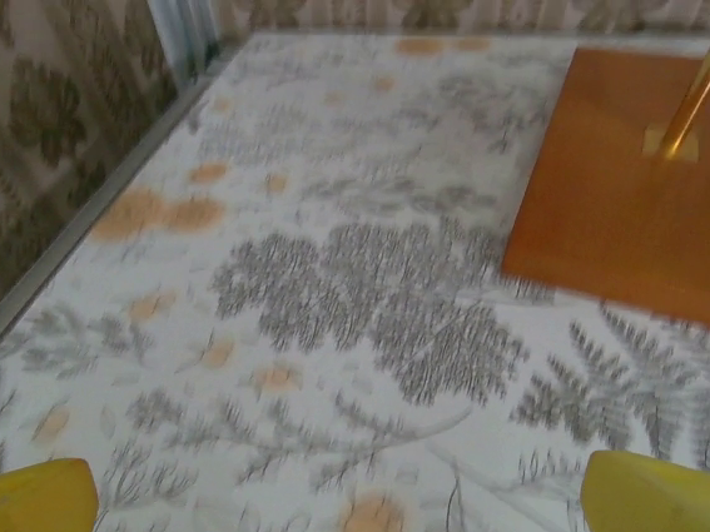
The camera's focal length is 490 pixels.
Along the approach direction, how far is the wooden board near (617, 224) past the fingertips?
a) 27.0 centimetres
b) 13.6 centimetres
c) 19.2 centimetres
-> b
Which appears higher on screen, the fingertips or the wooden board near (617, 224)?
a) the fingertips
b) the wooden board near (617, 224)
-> b
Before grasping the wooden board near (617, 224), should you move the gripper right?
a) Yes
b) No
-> a
